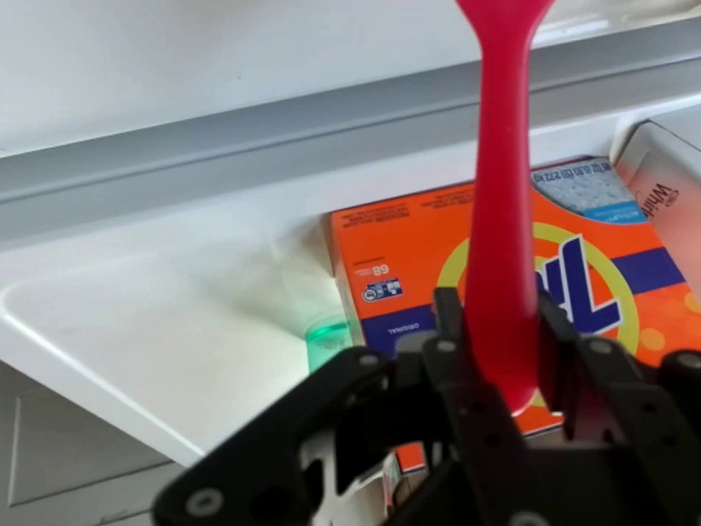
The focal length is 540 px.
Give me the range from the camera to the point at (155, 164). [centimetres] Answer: roughly 36.6 centimetres
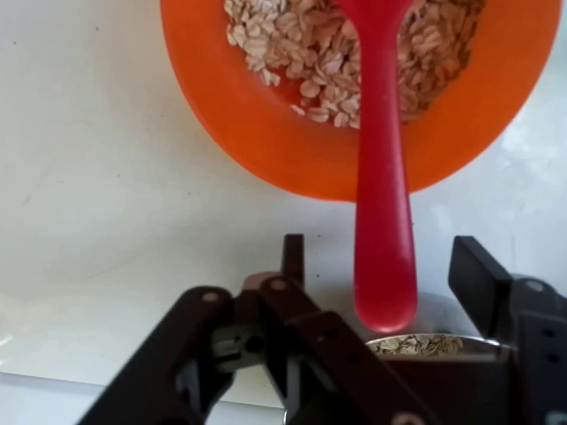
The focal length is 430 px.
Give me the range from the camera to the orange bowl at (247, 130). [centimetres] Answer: roughly 16.5 centimetres
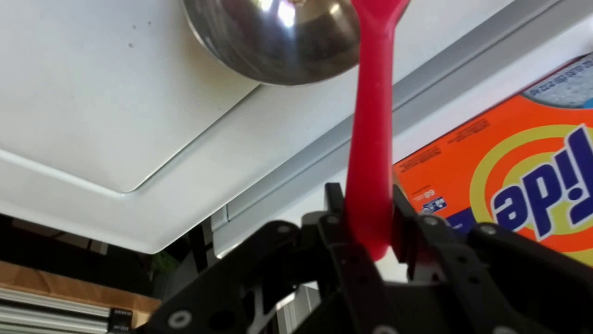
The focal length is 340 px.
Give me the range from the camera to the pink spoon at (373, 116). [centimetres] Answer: roughly 14.4 centimetres
